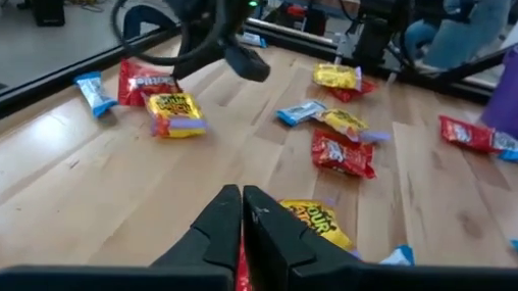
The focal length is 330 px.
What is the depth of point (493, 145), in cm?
45.1
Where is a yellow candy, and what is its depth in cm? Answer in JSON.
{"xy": [173, 107], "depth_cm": 37.7}
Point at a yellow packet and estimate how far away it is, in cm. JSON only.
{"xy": [311, 211], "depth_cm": 26.4}
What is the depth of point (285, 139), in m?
0.40
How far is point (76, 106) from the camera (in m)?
0.38
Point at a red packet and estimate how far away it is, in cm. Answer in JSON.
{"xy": [144, 82], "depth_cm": 41.4}
